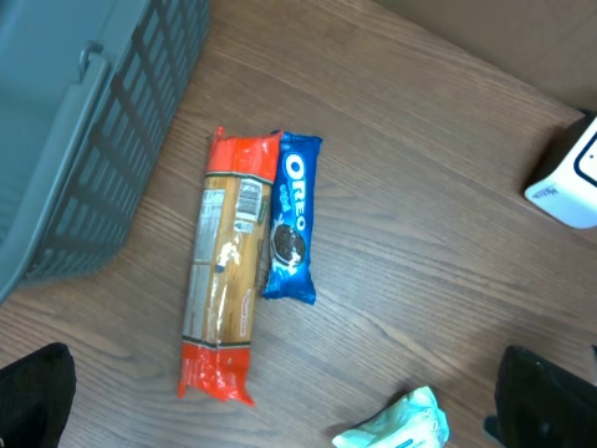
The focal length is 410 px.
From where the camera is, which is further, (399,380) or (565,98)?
(565,98)

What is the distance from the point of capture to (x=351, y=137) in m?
0.512

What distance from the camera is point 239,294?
42.3 cm

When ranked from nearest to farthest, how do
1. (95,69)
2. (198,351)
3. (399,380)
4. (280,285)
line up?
1. (95,69)
2. (198,351)
3. (280,285)
4. (399,380)

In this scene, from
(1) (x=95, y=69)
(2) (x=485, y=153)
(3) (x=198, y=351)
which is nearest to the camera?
(1) (x=95, y=69)

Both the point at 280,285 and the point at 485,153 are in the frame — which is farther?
the point at 485,153

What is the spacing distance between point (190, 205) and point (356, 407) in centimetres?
30.0

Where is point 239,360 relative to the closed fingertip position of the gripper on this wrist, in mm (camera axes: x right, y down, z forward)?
(-57, 109, 327)

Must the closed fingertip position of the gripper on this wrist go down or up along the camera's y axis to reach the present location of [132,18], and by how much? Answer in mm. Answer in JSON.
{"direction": "up", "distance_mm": 154}

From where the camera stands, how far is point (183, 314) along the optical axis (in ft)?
1.485

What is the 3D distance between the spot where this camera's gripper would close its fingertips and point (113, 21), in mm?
224

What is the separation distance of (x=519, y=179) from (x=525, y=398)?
516 mm

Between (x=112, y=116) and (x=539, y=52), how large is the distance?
0.504 metres

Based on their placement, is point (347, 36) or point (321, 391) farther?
point (347, 36)

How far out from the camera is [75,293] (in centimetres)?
44.2

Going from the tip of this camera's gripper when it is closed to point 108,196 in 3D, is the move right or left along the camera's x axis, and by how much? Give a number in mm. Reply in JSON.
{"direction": "left", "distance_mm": 149}

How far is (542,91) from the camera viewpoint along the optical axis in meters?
0.555

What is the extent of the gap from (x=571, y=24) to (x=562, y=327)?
1.155 feet

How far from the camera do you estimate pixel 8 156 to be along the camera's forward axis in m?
0.441

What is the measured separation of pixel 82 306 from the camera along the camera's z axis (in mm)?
441

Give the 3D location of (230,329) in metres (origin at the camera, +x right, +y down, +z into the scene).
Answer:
(-0.070, 0.108, 0.414)

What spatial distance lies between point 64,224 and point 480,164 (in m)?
0.477

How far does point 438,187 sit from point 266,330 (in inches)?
10.84

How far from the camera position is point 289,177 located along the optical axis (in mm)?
453

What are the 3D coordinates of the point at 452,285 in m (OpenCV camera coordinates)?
(0.185, 0.075, 0.497)

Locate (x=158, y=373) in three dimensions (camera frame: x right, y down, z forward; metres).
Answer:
(-0.156, 0.166, 0.440)

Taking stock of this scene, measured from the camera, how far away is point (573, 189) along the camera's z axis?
0.470m
